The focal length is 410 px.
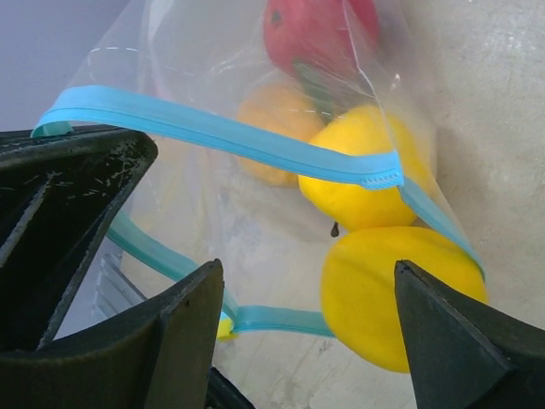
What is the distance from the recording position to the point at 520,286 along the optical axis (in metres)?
0.215

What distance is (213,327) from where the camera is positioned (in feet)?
0.445

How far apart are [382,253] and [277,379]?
0.733 feet

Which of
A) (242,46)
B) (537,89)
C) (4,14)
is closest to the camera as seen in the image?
(537,89)

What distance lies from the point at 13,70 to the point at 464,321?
505mm

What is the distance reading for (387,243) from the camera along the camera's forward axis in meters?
0.175

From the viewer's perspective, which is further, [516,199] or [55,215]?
[516,199]

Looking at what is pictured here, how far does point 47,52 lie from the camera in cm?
46.1

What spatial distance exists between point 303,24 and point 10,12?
1.114ft

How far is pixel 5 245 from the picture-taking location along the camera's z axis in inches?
4.51

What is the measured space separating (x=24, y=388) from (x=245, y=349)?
0.349 meters

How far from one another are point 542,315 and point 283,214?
0.677 feet

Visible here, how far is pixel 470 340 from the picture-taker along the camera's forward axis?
76 mm

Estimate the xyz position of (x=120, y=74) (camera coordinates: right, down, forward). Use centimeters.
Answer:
(-17.8, -15.3, 50.1)

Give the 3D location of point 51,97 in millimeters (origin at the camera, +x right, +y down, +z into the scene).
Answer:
(-244, -119, 476)

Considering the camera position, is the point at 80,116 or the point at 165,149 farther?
the point at 165,149

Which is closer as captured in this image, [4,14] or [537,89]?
[537,89]

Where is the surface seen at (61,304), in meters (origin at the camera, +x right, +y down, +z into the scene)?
(-0.061, 0.029, 0.126)

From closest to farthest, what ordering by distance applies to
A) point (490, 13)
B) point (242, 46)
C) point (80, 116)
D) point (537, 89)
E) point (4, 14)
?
point (80, 116), point (537, 89), point (490, 13), point (242, 46), point (4, 14)

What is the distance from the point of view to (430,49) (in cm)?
26.1

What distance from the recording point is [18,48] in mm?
445

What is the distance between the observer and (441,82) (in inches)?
10.02

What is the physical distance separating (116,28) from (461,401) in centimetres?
52.2
